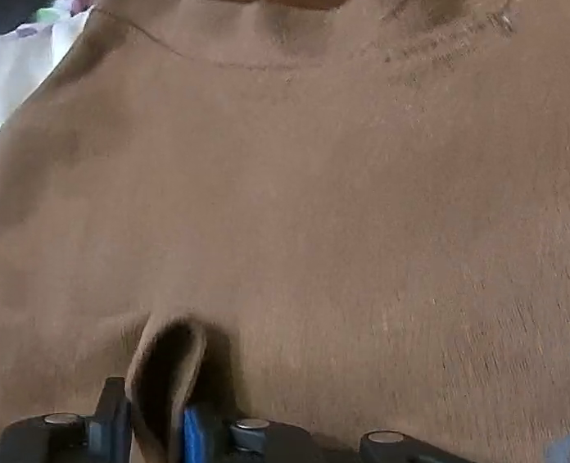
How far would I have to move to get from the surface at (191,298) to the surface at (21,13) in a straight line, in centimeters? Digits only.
23

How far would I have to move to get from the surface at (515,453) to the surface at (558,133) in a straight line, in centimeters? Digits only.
6

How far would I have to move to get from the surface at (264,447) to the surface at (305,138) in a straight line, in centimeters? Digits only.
8

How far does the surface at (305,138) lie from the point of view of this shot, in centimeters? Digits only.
14

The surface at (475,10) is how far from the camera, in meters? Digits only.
0.12

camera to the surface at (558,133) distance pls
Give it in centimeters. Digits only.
10

